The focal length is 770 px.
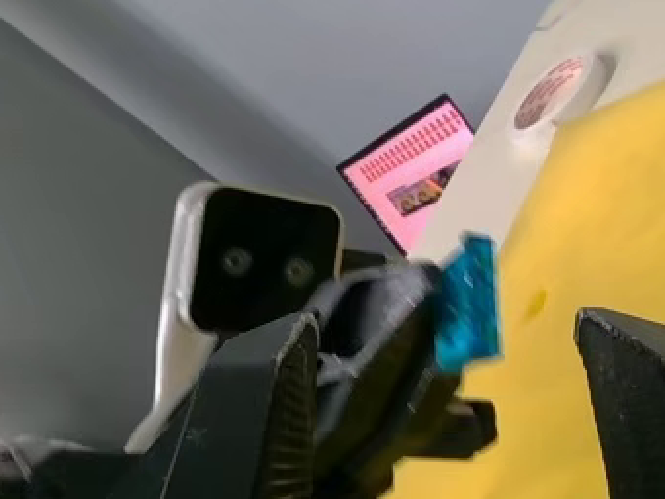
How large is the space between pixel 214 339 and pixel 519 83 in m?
0.621

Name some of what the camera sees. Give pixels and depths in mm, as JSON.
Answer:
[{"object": "blue fuse", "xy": [466, 302], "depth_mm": 119}]

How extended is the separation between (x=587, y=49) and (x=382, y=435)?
1.901ft

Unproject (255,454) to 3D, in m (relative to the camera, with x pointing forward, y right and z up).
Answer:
(0.066, -0.007, -0.018)

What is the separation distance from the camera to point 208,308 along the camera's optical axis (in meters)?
0.210

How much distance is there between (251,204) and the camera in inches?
8.66

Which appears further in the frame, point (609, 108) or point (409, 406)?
point (609, 108)

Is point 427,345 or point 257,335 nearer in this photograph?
point 257,335

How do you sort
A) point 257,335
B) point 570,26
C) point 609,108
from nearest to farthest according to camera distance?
point 257,335 < point 609,108 < point 570,26

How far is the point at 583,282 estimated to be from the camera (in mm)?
410

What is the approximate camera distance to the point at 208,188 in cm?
21.8

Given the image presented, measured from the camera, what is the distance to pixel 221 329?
210 mm

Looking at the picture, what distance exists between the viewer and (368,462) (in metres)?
0.146

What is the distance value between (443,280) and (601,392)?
34mm

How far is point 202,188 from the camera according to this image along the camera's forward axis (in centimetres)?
22.0

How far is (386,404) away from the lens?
134mm

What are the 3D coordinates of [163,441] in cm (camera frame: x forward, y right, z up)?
(6.9, -1.5, -1.7)

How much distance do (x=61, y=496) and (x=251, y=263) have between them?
88 millimetres
